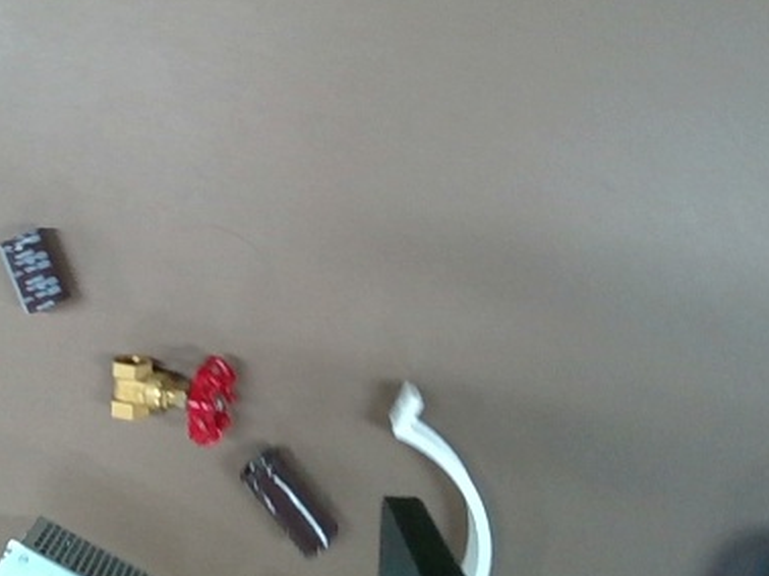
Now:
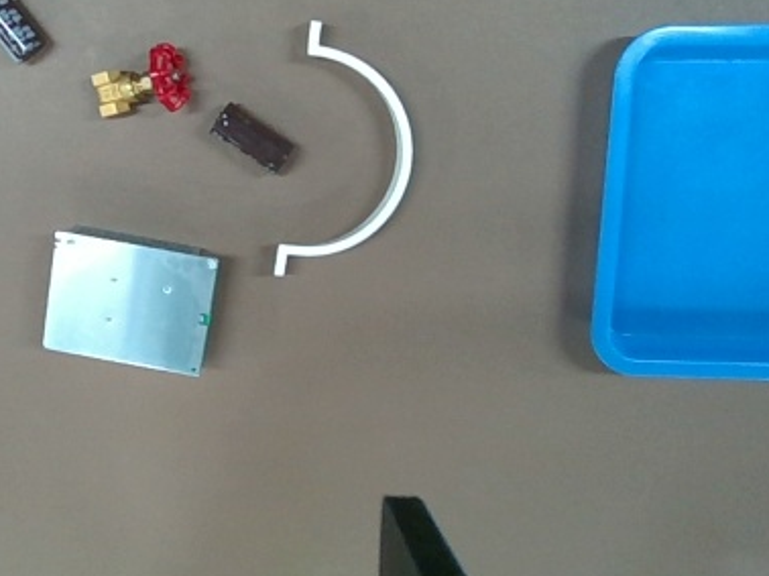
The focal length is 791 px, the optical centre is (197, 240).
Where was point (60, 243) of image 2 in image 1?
[10, 554]
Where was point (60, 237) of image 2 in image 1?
[13, 547]
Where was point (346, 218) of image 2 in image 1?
out of view
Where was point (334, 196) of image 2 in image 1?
out of view
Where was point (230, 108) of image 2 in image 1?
[275, 457]
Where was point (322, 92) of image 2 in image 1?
[392, 468]
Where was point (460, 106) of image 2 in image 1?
[557, 541]
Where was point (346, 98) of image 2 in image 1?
[420, 485]
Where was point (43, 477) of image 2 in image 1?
out of view
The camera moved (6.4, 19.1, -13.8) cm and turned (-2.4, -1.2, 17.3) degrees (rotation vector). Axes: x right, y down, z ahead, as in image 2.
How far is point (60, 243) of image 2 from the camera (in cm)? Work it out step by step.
Same point in image 1: (10, 554)
Lens distortion: small
Without the rotation = (10, 554) rotated by (2.4, 1.2, -17.3) degrees = (125, 554)
Disparity in y = 554 - 243 = 311 px
Pixels from centre = 554 - 240 = 314 px
Depth = (focal length * move down - pixels from centre * move ahead) / disparity = (791 * 19.1 - 314 * (-13.8)) / 311 = (15108.1 - (-4333.2)) / 311 = 19441.3 / 311 = 62.5 cm
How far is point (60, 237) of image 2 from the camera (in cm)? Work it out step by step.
Same point in image 1: (13, 547)
Lens distortion: small
Without the rotation = (13, 547) rotated by (2.4, 1.2, -17.3) degrees = (126, 546)
Disparity in y = 546 - 237 = 309 px
Pixels from centre = 546 - 240 = 306 px
Depth = (focal length * move down - pixels from centre * move ahead) / disparity = (791 * 19.1 - 306 * (-13.8)) / 309 = (15108.1 - (-4222.8)) / 309 = 19330.9 / 309 = 62.6 cm
